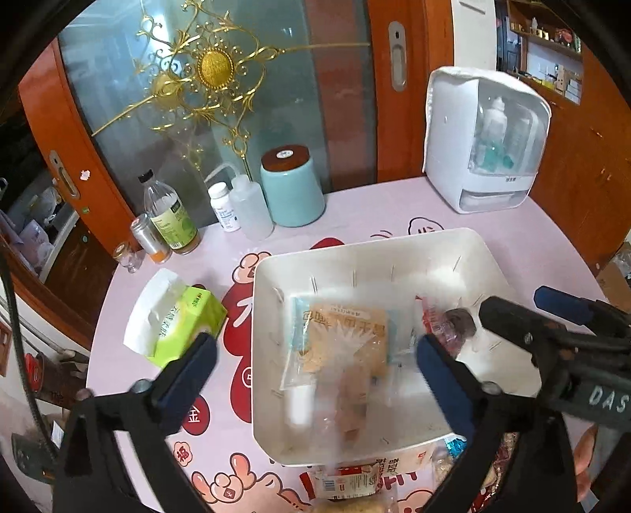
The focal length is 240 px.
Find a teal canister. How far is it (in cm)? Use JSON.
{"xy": [290, 182], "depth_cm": 39.6}
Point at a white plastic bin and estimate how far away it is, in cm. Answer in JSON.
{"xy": [450, 266], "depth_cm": 34.8}
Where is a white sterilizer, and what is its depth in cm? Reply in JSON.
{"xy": [487, 122], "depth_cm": 29.7}
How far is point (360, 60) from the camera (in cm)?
34.4
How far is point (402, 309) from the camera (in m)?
0.33
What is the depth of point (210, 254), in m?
0.47
